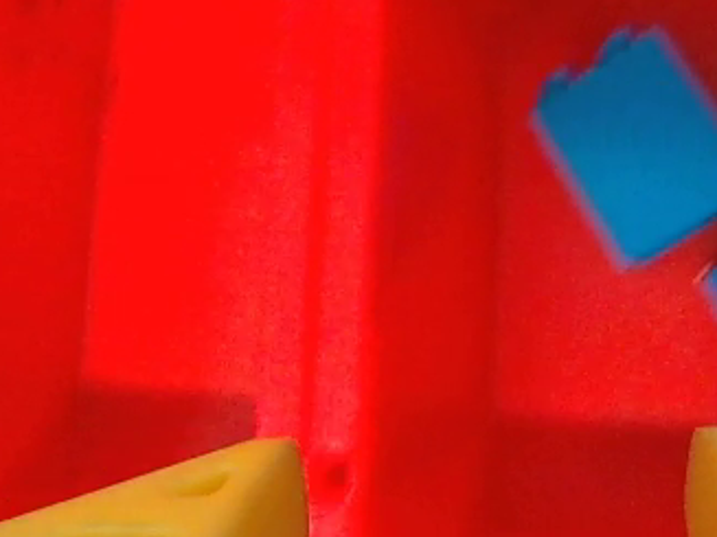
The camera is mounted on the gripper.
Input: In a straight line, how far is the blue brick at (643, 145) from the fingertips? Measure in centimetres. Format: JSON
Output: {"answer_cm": 9.5}
